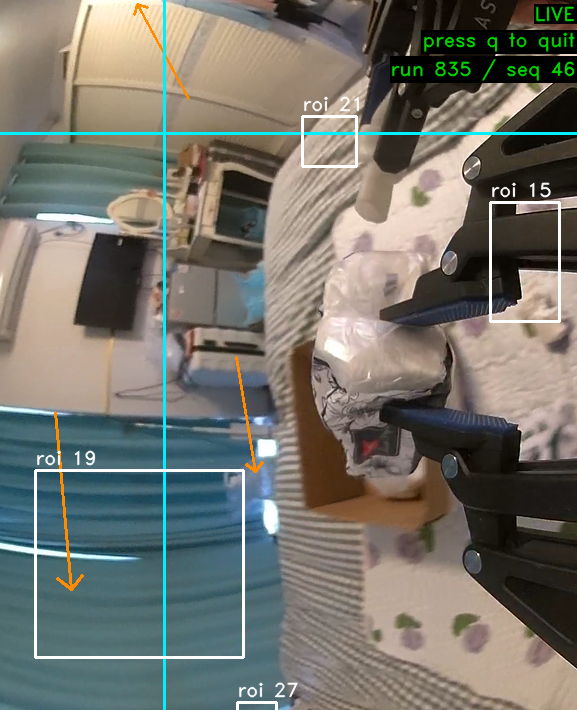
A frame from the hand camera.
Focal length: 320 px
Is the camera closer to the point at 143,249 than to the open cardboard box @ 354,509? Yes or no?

No.

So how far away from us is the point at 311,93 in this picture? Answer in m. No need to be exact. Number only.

1.8

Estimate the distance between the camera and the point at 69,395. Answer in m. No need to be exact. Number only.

1.7

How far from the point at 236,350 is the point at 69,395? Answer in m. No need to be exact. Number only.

1.2

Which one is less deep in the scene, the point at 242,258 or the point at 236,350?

point at 236,350

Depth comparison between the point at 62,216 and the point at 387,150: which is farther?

point at 62,216

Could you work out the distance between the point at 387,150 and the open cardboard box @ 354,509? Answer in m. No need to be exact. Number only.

0.4

